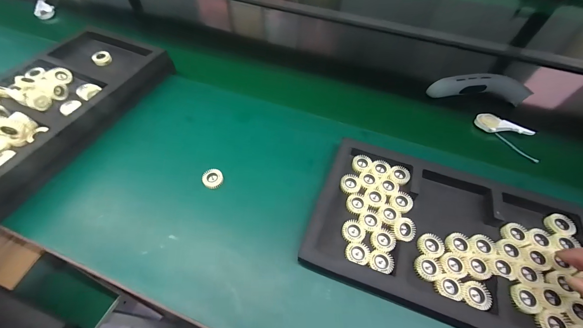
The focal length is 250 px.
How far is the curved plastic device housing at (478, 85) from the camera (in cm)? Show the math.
Edge pixels: (431, 84), (532, 93)
True span ≈ 20.9 cm
Span in pixels = √((532 - 431)² + (93 - 84)²) = 101 px
Distance = focal length × true span / span in pixels = 250 × 20.9 / 101 = 51.7 cm
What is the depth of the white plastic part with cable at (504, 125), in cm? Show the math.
Edge pixels: (473, 120), (539, 160)
True span ≈ 14.2 cm
Span in pixels = √((539 - 473)² + (160 - 120)²) = 77 px
Distance = focal length × true span / span in pixels = 250 × 14.2 / 77 = 46.1 cm
